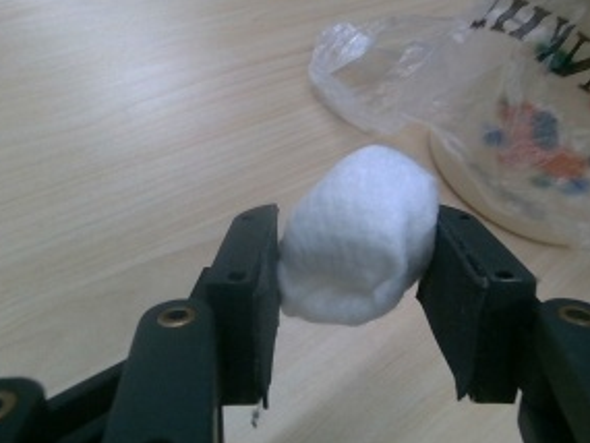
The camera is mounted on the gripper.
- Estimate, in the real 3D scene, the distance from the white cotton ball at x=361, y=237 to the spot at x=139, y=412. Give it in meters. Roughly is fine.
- roughly 0.05 meters
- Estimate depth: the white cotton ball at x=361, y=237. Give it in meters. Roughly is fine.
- roughly 0.09 meters
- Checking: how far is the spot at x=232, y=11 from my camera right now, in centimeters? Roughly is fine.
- roughly 35 centimeters
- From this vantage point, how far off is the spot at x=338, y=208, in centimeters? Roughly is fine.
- roughly 9 centimeters
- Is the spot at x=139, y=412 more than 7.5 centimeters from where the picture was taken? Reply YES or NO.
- NO
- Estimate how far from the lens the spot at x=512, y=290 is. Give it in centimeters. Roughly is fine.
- roughly 7 centimeters
